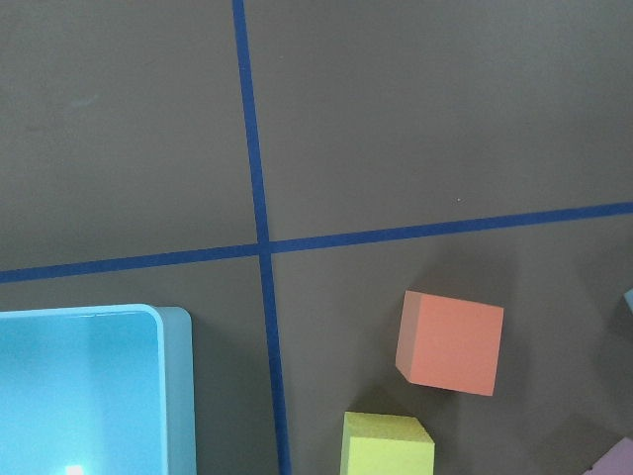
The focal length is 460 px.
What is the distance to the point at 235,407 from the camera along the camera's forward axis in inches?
14.92

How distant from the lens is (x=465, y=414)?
38.1 cm

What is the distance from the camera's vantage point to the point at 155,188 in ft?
1.27

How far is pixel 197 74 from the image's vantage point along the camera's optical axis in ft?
1.29

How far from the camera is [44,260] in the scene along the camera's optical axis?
15.14 inches

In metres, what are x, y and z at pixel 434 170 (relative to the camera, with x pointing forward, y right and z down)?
(0.392, 0.101, -0.059)

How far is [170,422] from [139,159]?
0.21 m

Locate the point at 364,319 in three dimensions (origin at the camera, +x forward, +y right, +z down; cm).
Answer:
(38.4, 4.0, 6.7)

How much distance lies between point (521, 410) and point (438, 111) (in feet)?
0.86

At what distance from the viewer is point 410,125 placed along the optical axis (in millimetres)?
393

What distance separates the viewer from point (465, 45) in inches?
15.64

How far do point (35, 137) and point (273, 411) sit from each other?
0.31 meters

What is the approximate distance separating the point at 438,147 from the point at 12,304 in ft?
1.25

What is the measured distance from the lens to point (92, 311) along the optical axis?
10.91 inches

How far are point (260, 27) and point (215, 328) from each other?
26.0 centimetres

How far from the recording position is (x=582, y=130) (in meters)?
0.40

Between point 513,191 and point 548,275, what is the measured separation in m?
0.08

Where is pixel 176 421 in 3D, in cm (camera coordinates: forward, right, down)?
(31.4, -9.6, 12.4)
